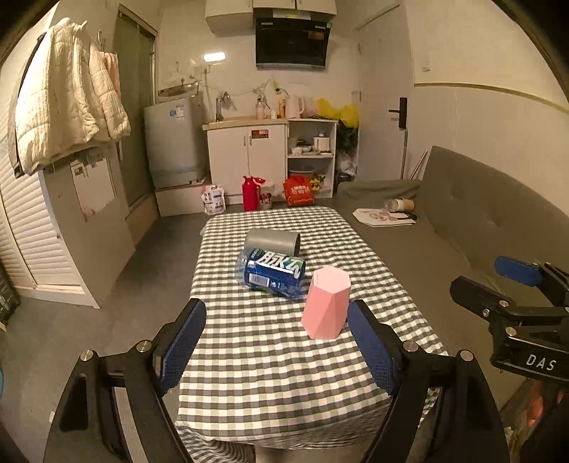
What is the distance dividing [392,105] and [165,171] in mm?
2023

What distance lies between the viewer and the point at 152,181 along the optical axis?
5.896 ft

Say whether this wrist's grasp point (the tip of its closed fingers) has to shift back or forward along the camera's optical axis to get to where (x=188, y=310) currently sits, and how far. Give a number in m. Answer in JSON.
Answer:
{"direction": "back", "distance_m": 0.039}

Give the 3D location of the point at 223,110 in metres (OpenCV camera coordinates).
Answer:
(-0.546, -1.366, 1.909)

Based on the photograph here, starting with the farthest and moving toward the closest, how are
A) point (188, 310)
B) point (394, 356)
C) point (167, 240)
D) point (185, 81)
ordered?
1. point (185, 81)
2. point (167, 240)
3. point (188, 310)
4. point (394, 356)

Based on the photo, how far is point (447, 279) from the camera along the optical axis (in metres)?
0.65

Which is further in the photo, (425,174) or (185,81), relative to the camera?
(185,81)

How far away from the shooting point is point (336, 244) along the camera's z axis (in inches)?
19.89

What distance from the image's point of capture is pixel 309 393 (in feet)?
0.73

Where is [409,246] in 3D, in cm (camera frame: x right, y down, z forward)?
(59.4, 1.5, 84.7)

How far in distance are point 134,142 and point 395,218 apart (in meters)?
2.00

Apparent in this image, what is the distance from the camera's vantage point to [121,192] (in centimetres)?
127.0

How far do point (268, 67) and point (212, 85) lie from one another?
1.971ft

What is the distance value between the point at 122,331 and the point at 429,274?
4.545ft

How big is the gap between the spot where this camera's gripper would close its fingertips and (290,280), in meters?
0.20

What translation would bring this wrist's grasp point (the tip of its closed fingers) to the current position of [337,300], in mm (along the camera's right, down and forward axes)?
(75, 35, 125)

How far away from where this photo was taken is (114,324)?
83.4 cm

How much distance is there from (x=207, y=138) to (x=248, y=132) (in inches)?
16.45

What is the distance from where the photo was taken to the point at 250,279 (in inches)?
14.01

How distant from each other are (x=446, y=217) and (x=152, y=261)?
179.4cm

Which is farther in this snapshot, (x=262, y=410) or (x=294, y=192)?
(x=294, y=192)

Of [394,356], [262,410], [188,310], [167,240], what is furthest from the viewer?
[167,240]

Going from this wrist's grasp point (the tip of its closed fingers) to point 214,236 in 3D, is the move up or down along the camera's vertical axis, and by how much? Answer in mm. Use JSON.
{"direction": "up", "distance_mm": 52}

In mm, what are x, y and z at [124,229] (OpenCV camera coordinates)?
(-1072, -96, 1275)

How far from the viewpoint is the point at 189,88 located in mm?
1670

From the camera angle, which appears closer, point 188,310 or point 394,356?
point 394,356

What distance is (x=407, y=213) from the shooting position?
44.27 inches
